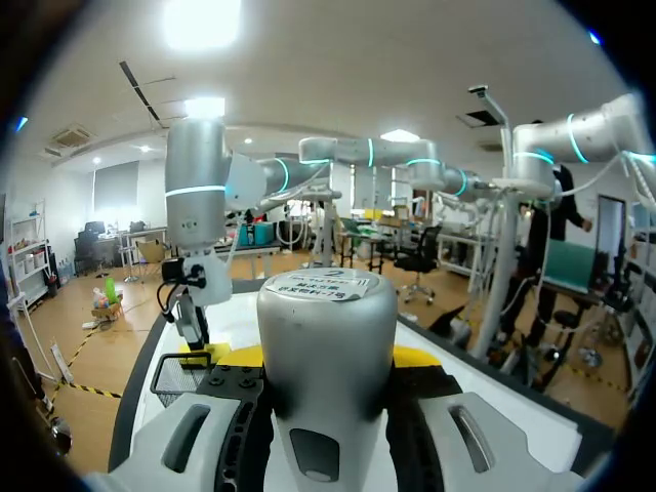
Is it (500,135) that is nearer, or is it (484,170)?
(500,135)

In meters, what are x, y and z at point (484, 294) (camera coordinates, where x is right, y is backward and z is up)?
(2.147, -2.513, -0.582)

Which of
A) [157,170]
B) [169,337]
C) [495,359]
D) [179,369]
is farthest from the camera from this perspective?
[157,170]

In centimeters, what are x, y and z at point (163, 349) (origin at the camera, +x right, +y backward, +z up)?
(-37.2, -33.3, -20.9)

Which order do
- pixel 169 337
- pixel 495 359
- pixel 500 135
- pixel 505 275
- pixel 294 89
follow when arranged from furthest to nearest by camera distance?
1. pixel 500 135
2. pixel 294 89
3. pixel 495 359
4. pixel 505 275
5. pixel 169 337

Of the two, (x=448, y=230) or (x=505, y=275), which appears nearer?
(x=505, y=275)

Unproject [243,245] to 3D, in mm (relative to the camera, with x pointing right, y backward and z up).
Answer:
(-713, -1622, 66)

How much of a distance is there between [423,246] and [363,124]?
2.58 metres

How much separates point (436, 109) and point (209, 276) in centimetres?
347.0

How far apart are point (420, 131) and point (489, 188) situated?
3.51 metres

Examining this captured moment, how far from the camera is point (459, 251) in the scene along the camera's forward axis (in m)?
3.42

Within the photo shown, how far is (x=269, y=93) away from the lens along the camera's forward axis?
7.471 ft

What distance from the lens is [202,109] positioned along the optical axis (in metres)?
2.19

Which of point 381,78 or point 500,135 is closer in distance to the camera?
point 381,78

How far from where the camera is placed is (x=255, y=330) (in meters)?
0.47

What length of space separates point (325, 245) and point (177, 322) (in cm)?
226.5

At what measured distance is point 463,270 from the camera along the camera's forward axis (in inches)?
123.69

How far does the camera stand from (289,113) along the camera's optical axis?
300.1 cm

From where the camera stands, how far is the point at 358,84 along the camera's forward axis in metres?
2.08

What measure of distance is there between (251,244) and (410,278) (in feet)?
8.35

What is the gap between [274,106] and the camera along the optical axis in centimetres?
268.9

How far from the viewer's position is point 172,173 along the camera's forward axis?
0.22 m

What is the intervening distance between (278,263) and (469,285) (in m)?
3.16
